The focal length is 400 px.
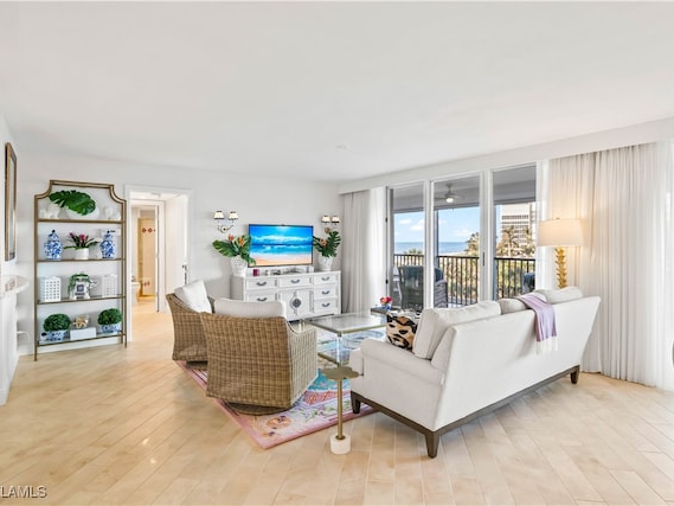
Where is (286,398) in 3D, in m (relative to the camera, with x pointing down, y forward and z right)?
(1.09, 2.97, -0.38)

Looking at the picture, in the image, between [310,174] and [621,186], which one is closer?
[621,186]

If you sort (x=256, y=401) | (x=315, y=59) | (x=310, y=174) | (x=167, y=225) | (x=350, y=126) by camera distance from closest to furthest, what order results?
(x=315, y=59) < (x=256, y=401) < (x=350, y=126) < (x=310, y=174) < (x=167, y=225)

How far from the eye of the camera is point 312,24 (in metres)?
1.99

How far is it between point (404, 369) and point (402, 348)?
6.4 inches

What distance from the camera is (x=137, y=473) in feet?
7.50

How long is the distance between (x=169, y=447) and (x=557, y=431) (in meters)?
2.63

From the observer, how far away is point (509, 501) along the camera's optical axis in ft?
6.62

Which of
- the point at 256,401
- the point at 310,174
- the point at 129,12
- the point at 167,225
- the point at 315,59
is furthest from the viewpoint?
the point at 167,225

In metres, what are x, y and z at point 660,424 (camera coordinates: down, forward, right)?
(1.25, 2.84, 2.36)

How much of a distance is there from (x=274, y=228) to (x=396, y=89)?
13.4 ft

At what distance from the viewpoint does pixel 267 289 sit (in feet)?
19.8

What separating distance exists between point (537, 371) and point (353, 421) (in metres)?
1.51

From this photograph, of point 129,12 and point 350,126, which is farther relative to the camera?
point 350,126

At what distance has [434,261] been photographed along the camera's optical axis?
582 cm

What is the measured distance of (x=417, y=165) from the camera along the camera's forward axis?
18.3 feet

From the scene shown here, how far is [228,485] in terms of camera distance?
2.17m

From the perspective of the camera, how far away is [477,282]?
17.0ft

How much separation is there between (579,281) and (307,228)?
4.21 metres

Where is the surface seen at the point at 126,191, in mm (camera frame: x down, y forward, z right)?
(-828, 5364, -2833)

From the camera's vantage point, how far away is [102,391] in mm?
3545

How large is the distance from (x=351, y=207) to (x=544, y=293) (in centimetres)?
424

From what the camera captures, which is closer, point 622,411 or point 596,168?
point 622,411
